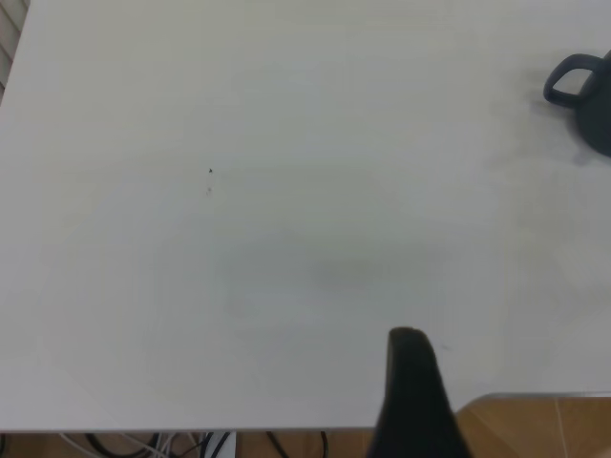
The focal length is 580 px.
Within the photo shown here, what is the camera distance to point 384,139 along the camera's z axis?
562mm

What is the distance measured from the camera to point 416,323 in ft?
1.58

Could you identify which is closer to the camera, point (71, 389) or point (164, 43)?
point (71, 389)

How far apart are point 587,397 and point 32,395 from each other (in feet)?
1.43

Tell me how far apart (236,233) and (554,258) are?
0.28m

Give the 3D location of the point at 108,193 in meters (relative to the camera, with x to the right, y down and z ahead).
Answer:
(-0.188, -0.040, 0.544)

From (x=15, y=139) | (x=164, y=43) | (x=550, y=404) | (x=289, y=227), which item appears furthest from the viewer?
(x=550, y=404)

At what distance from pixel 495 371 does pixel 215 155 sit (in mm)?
316

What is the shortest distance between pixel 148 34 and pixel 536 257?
0.45m

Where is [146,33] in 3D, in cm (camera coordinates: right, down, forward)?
(-17.5, -21.5, 62.6)

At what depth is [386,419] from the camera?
94 mm

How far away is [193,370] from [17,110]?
0.33m

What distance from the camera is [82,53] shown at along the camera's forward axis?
0.62 m

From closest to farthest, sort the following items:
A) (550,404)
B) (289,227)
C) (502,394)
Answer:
(502,394)
(289,227)
(550,404)

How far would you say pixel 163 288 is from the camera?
19.78 inches

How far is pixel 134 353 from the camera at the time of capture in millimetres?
479

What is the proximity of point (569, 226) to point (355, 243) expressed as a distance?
0.618ft

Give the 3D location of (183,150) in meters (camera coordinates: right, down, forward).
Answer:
(-0.123, -0.082, 0.562)

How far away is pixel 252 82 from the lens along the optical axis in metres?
0.60

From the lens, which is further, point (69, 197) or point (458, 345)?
point (69, 197)

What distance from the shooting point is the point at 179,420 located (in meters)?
0.46

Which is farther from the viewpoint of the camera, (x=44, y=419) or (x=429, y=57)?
(x=429, y=57)

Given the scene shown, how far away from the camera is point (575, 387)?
1.504 feet
